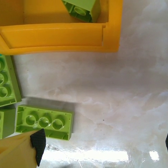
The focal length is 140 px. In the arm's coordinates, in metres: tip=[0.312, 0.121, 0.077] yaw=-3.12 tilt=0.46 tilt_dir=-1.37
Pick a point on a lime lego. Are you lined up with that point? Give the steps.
Lime lego: pixel (81, 9)
Going straight down, the gripper lands at: (110, 115)
Error right in the picture ≈ -0.026 m
Error up in the picture ≈ 0.112 m
Picture right, in the arm's axes = (cos(yaw), sin(yaw)) = (cos(-3.12), sin(-3.12)) = (-1.000, -0.022)
Picture up, in the arm's axes = (-sin(yaw), cos(yaw)) = (0.022, -1.000)
Move = error right × picture right + error up × picture up = -0.026 × (-1.000, -0.022) + 0.112 × (0.022, -1.000) = (0.028, -0.111) m
New position = tip + move = (0.312, 0.121) + (0.028, -0.111) = (0.340, 0.010) m
Length of the move = √(0.028² + (-0.111)²) = 0.114 m
Lined up (within 0.02 m)? 0.114 ≥ 0.02, so no
